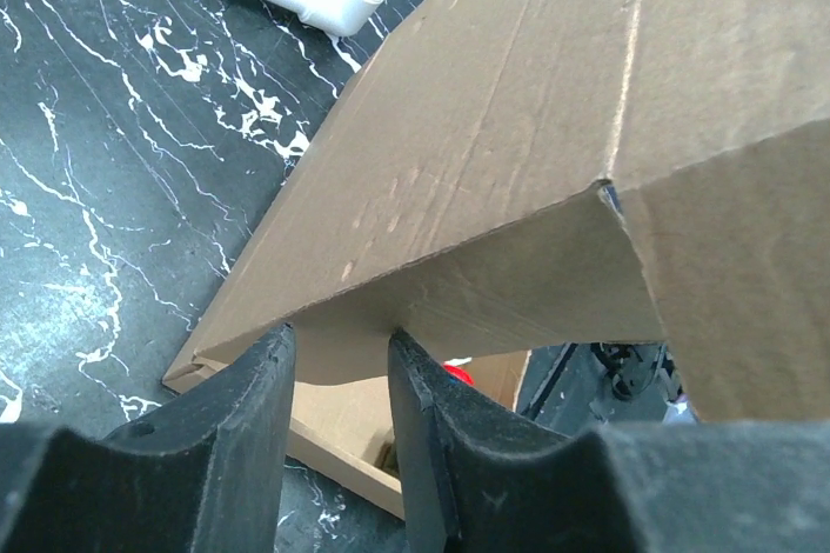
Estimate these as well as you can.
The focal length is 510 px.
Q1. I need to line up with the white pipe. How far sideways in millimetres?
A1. Left by 8 millimetres.

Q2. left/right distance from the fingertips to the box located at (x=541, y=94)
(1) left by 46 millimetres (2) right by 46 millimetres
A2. 2

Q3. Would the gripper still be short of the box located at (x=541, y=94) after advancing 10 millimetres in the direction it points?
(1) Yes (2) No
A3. 1

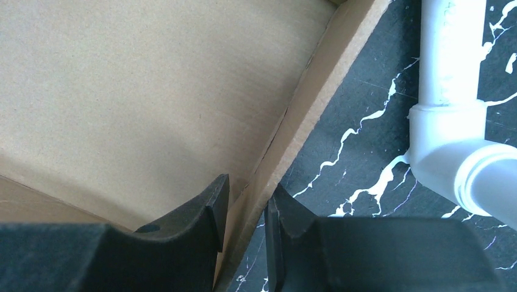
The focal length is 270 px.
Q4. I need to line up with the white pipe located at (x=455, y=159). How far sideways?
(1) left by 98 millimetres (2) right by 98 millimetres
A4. 2

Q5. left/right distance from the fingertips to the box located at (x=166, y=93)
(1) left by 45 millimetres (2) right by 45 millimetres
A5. 1

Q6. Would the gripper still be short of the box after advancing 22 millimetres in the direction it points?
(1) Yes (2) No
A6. 1

